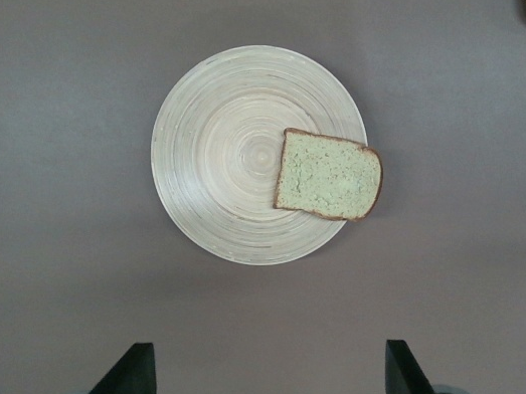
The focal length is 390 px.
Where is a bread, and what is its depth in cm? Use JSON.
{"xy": [329, 175], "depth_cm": 52.8}
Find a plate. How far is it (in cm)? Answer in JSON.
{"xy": [218, 157], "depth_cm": 56.6}
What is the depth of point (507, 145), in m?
0.554
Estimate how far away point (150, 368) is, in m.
0.147
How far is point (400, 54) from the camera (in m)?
0.543
